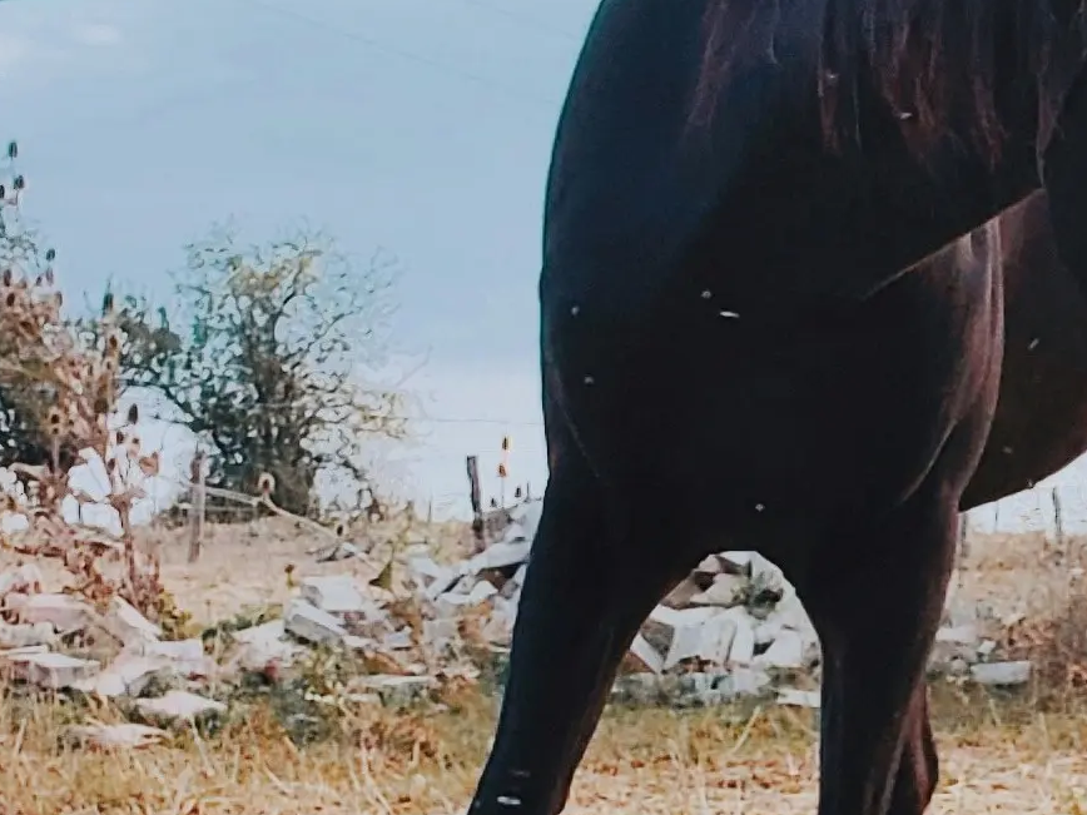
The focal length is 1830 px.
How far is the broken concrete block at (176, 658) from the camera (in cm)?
780.9
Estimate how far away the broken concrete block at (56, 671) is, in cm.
722.9
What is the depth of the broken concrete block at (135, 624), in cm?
796.1
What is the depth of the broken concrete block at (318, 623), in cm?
842.2
